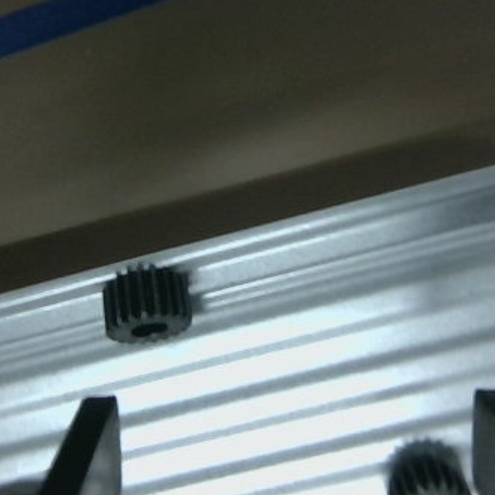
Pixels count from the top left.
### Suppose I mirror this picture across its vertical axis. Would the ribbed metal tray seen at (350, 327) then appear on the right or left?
Left.

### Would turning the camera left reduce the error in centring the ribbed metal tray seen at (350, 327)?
No.

